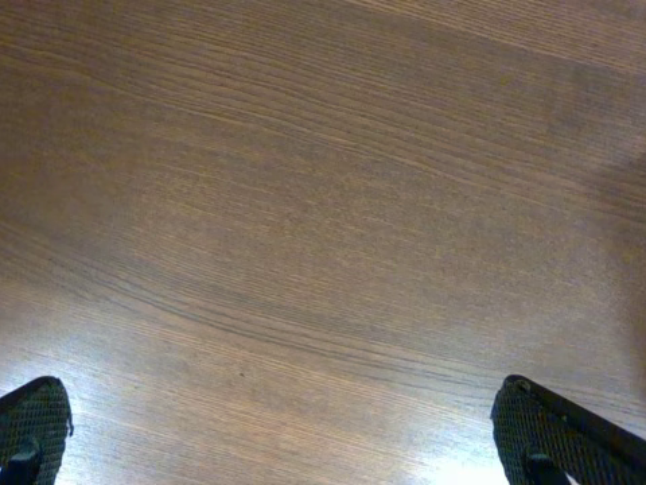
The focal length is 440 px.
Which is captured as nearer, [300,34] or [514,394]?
[514,394]

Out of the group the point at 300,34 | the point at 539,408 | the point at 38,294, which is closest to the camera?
the point at 539,408

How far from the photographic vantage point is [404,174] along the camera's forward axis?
34.1 centimetres

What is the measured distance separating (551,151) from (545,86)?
1.87 inches

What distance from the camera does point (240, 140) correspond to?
335 mm

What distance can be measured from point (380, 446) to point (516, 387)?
313mm

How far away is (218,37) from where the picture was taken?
32.4 centimetres

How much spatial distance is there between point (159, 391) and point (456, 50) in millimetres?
359

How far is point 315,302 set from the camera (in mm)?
353

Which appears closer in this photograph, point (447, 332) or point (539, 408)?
point (539, 408)

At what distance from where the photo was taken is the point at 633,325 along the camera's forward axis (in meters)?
0.360

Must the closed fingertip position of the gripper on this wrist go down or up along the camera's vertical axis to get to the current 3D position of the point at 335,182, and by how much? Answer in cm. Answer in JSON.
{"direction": "up", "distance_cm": 8.0}

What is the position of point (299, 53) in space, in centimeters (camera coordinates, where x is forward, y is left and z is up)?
(32.7, 1.8, 14.2)

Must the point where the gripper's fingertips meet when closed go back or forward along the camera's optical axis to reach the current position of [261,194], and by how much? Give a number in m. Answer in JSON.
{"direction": "forward", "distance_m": 0.246}

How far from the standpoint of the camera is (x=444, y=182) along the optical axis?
342 mm

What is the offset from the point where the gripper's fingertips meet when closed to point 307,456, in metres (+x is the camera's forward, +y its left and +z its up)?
(0.276, 0.005, -0.148)

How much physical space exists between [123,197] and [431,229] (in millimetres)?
245

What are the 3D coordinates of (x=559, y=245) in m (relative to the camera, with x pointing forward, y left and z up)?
(0.350, -0.181, -0.003)

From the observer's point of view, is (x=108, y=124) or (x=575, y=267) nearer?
(x=108, y=124)

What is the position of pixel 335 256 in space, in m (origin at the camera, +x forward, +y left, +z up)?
(0.348, -0.009, -0.011)

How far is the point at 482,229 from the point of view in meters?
0.348

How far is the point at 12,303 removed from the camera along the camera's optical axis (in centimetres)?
34.9

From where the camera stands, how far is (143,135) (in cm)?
33.3

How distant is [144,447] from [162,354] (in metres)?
0.088

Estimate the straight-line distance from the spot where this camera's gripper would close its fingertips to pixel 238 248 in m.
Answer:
0.260

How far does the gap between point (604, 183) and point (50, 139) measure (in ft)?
1.416

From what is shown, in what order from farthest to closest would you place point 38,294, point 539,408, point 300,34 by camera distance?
1. point 38,294
2. point 300,34
3. point 539,408
